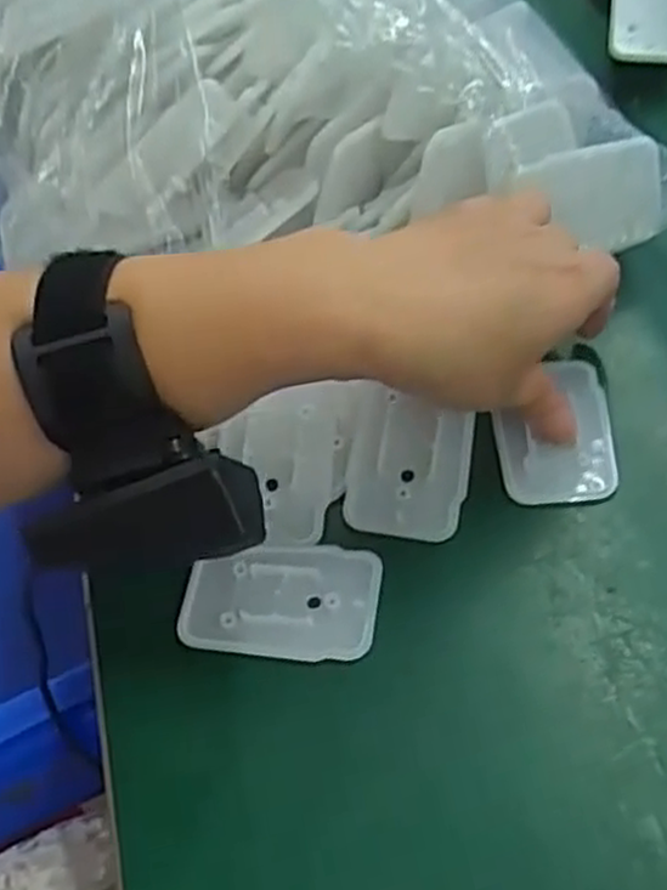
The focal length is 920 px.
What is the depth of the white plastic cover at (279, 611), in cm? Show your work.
Opposite edges: (186, 588), (377, 611)
True span ~ 6.9 cm
Span in pixels = sqrt((377 - 186)**2 + (611 - 588)**2) = 192 px
Distance = focal length * true span / span in pixels = 920 * 6.9 / 192 = 33.1 cm
